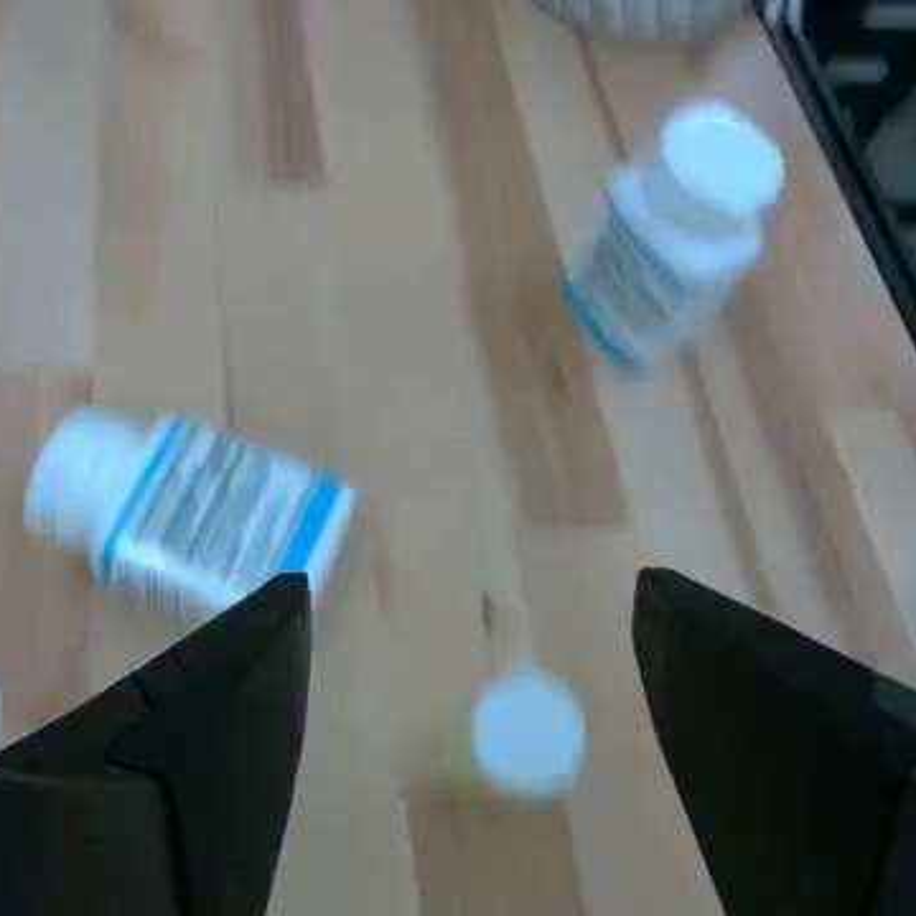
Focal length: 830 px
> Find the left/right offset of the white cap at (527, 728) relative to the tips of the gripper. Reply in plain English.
I need to move sideways to line up with the white cap at (527, 728), and the move is 0.019 m to the right.
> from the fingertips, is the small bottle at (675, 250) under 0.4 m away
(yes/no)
yes
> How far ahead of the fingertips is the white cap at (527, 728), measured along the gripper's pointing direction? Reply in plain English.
In the gripper's forward direction, the gap from the tips to the white cap at (527, 728) measures 0.060 m.
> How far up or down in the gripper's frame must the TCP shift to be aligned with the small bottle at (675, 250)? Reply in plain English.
The up/down offset of the small bottle at (675, 250) from the tool axis, in the gripper's own frame, is 0.031 m up.
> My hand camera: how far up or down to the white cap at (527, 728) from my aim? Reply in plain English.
Aligning the fingers with the white cap at (527, 728), as seen in the wrist camera, takes a vertical move of 0.065 m down.
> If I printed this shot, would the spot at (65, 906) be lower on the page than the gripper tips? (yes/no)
Yes.
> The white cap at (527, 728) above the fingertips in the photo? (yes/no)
No.
